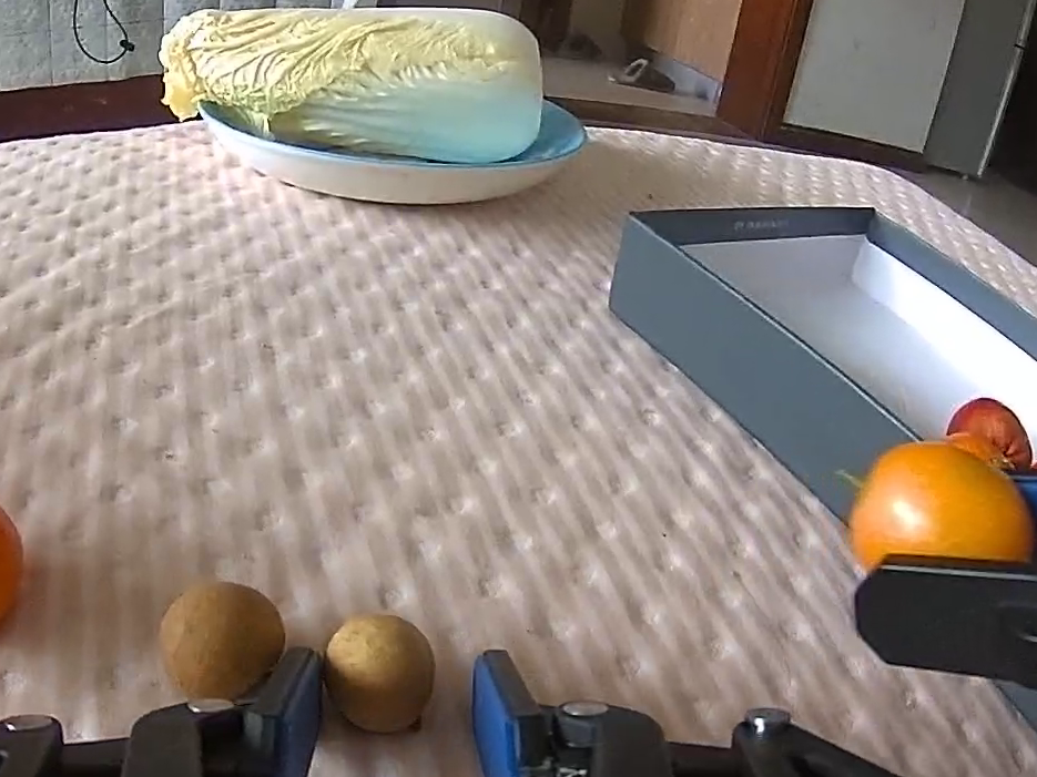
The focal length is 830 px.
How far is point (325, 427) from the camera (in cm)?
24.3
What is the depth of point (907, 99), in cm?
243.7
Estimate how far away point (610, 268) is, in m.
0.351
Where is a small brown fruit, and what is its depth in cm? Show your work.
Pixel: (378, 660)
Endpoints: (379, 614), (379, 732)
Size in the image = 732 - 614 = 118 px
True size ~ 2.4 cm
Distance from the camera = focal length * true size / size in the image = 830 * 2.4 / 118 = 16.9 cm
